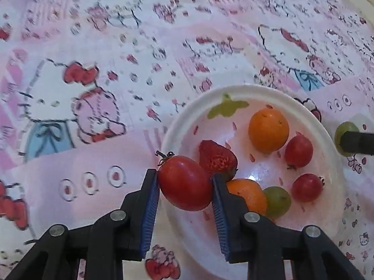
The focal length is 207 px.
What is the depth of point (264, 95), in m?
0.22
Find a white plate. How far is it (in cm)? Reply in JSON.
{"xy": [183, 225], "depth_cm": 13.9}
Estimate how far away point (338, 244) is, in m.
0.15
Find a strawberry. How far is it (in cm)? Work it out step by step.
Location: (217, 158)
Edge pixels: (198, 150), (237, 170)
Size in pixels = √((237 - 198)² + (170 - 150)²) = 44 px
True size ≈ 3.7 cm
Depth = focal length × true size / size in pixels = 207 × 3.7 / 44 = 17.4 cm
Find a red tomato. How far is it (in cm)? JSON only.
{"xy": [185, 187], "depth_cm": 10.5}
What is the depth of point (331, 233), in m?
0.14
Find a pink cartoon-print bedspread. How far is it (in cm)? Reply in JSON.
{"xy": [82, 78], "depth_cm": 19.9}
